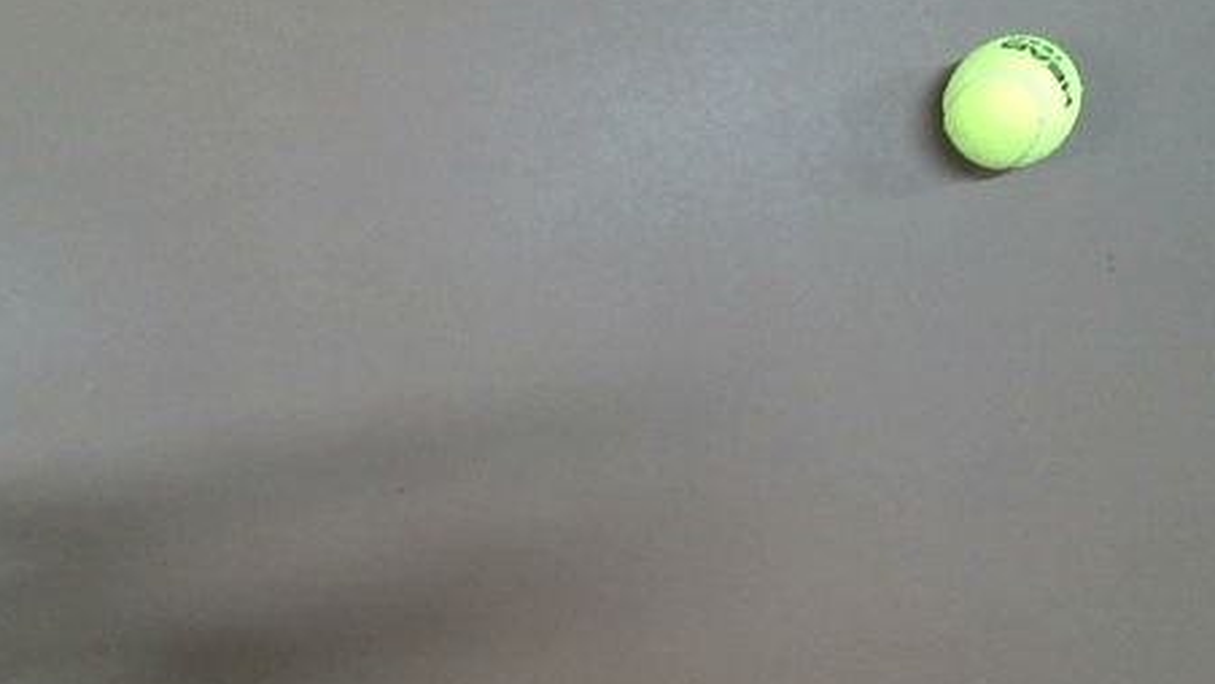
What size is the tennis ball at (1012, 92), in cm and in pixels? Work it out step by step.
Physical size: about 6.5 cm
Opposite edges: (1012, 36), (1012, 168)
Size in the image = 168 - 36 = 132 px
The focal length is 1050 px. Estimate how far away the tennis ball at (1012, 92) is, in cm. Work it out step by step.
Depth = focal length * physical size / size in the image = 1050 * 6.5 / 132 = 51.7 cm
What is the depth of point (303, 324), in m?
0.62
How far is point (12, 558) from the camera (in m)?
0.66
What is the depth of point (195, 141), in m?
0.60
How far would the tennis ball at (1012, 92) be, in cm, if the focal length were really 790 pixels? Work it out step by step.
Depth = focal length * physical size / size in the image = 790 * 6.5 / 132 = 38.9 cm
